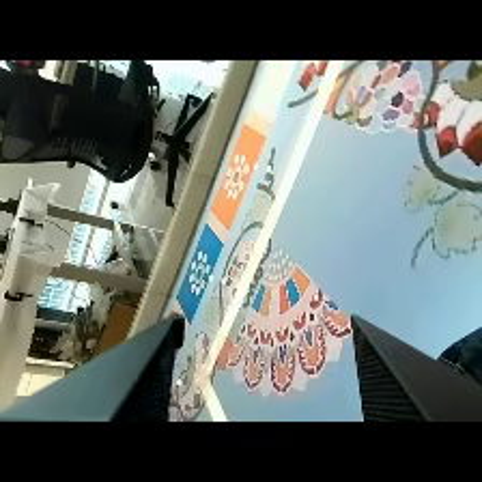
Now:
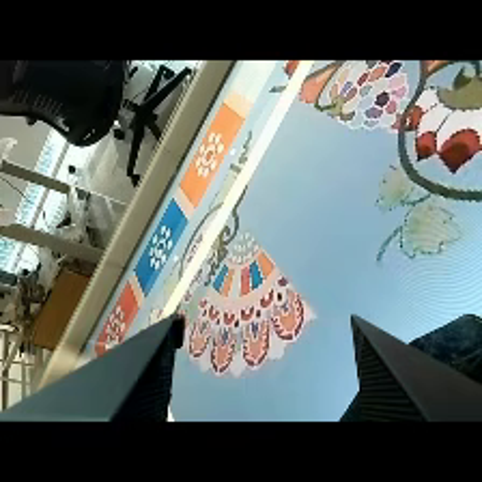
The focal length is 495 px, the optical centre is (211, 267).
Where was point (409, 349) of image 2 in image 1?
on the gripper
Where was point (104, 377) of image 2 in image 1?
on the gripper
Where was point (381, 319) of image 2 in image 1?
[423, 323]
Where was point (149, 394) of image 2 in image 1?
on the gripper
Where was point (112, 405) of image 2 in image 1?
on the gripper
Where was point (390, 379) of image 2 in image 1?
on the gripper
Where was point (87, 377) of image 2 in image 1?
on the gripper
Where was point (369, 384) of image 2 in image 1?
on the gripper
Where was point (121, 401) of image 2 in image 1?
on the gripper
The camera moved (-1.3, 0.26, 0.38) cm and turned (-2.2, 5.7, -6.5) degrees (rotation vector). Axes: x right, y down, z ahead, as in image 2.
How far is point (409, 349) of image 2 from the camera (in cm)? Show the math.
In image 1: it moves with the camera, so can't triangulate
Depth by eye ≈ 13.4 cm
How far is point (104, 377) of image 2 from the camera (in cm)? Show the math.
In image 1: it moves with the camera, so can't triangulate
Depth by eye ≈ 11.6 cm
